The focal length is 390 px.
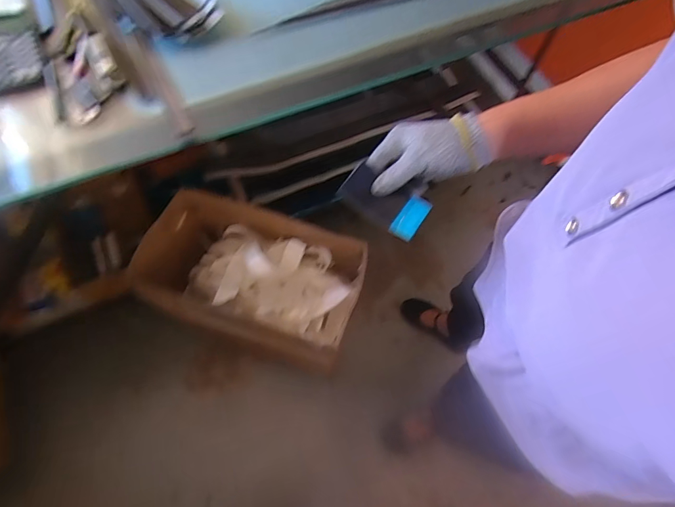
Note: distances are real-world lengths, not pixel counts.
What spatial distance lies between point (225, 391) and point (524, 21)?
1299 mm

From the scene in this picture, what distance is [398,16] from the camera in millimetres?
885

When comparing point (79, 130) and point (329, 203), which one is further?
point (329, 203)

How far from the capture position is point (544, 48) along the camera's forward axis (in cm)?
134.4

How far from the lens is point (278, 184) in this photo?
145.8cm

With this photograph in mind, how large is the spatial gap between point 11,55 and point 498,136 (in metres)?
0.869

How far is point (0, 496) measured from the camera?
1.129 metres

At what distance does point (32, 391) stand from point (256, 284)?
931 millimetres

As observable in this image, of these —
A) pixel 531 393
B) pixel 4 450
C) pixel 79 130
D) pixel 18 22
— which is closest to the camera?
pixel 531 393

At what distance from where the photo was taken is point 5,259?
1240 mm

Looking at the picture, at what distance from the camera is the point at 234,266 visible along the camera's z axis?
984mm

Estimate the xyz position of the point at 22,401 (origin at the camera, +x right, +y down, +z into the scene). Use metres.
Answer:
(-1.015, 0.478, 1.253)

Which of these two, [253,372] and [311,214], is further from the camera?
[311,214]

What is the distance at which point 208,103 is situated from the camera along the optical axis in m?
0.709

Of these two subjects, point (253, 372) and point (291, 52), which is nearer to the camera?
point (291, 52)

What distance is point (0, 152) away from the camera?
2.317 feet

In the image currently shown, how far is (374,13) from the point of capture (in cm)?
85.6

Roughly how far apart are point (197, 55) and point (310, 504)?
1.206m

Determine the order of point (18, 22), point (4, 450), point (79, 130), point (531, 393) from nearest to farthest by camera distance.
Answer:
1. point (531, 393)
2. point (79, 130)
3. point (18, 22)
4. point (4, 450)

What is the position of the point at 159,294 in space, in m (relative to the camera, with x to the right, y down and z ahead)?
(-0.420, 0.097, 0.919)

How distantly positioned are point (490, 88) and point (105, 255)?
5.439 feet

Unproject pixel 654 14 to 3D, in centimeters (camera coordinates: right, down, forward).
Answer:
(114.1, -86.0, 140.0)

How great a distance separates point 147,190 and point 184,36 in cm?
77.6
